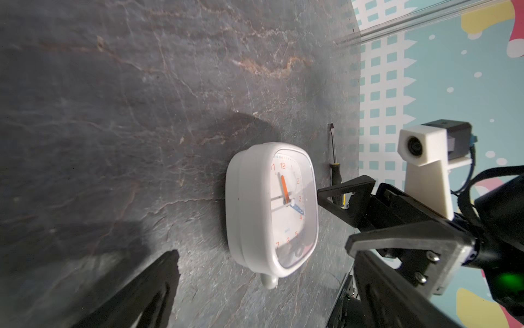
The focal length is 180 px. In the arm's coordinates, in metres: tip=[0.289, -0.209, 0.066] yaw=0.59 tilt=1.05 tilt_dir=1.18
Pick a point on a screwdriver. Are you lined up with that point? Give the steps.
Screwdriver: pixel (333, 159)
Spot straight below the gripper: (201, 240)
Offset right in the picture ≈ 0.302 m
Offset up in the picture ≈ 0.061 m
Picture right, in the arm's axes = (cos(yaw), sin(yaw)) = (cos(0.59), sin(0.59)) = (0.831, 0.556)
Picture up, in the arm's axes = (-sin(yaw), cos(yaw)) = (-0.556, 0.831)
Move = offset right × picture right + offset up × picture up = 0.302 × (0.831, 0.556) + 0.061 × (-0.556, 0.831) = (0.217, 0.219) m
Goal = tip + move = (0.289, -0.209) + (0.217, 0.219) = (0.506, 0.010) m
Distance to move = √(0.217² + 0.219²) = 0.308 m
Lined up (within 0.02 m)? 0.308 ≥ 0.02, so no
